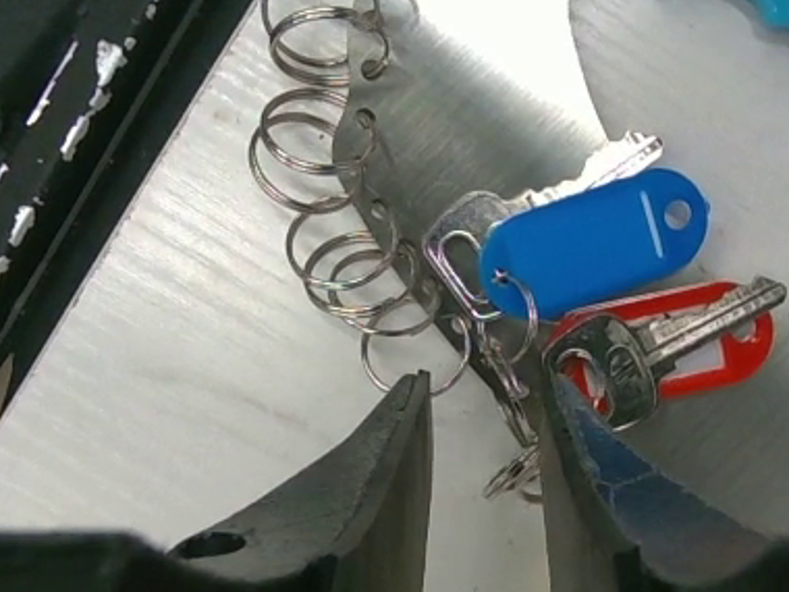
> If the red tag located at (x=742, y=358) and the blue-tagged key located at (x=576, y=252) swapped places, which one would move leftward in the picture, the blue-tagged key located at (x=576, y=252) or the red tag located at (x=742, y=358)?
the red tag
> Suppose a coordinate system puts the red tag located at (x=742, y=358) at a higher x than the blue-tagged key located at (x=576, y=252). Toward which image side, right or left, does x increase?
right
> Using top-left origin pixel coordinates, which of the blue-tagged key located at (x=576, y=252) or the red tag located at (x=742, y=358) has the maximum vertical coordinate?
the red tag
